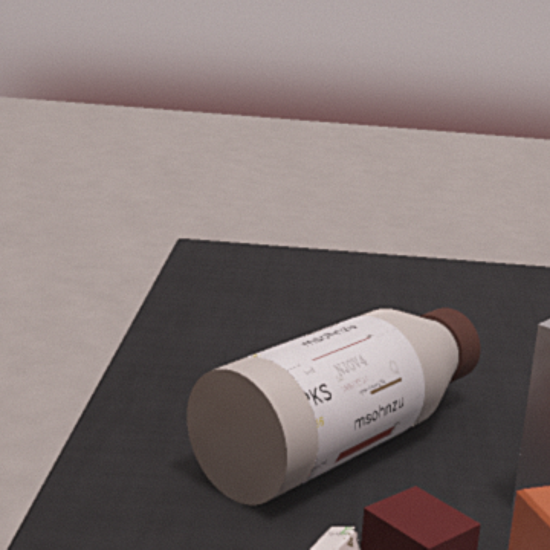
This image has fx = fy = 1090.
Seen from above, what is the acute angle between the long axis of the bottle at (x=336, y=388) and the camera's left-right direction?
47 deg

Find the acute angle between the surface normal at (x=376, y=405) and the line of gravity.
78 deg

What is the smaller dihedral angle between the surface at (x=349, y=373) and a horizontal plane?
42 deg

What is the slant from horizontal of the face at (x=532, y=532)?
90 deg

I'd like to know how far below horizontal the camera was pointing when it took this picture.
19 deg

